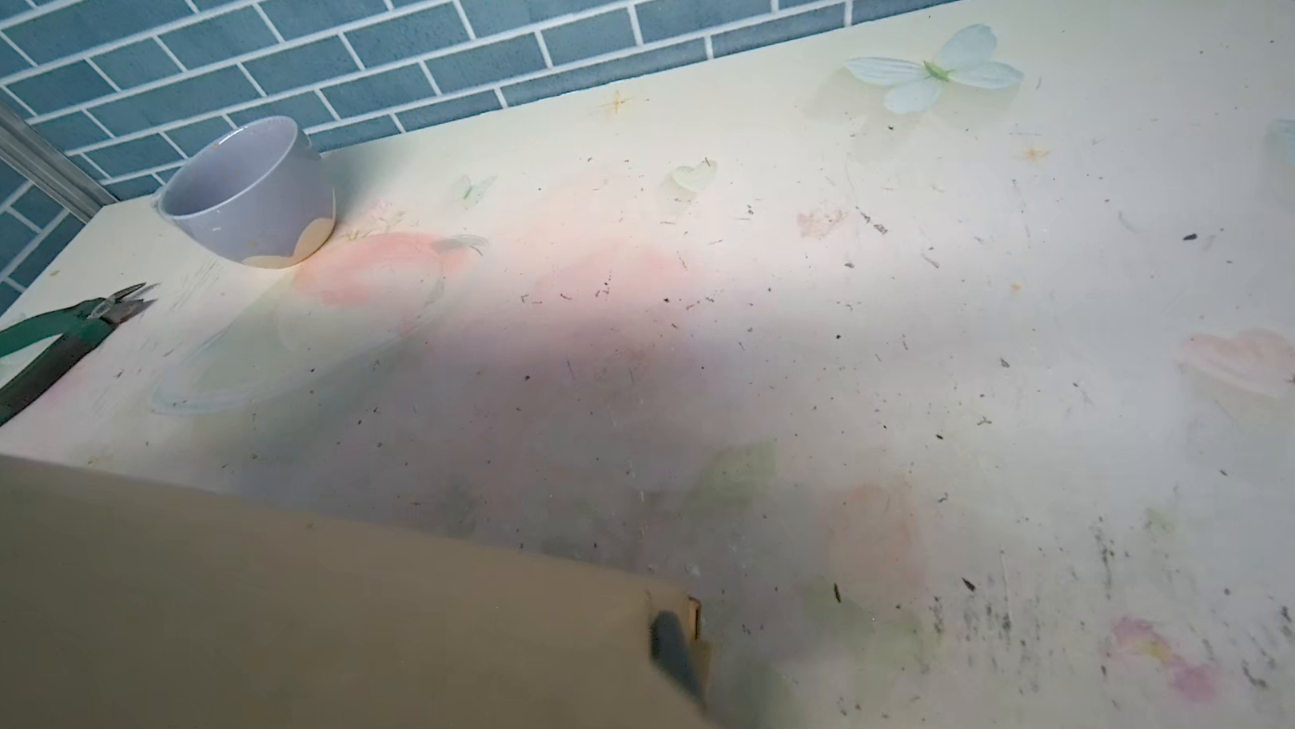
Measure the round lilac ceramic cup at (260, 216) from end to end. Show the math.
Actual span ≈ 12.9 cm
Edge pixels: (211, 143), (293, 264)
Span in the image = √((293 − 211)² + (264 − 143)²) = 146 px
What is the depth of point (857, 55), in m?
0.435
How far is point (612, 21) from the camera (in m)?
0.504
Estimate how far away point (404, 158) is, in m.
0.528
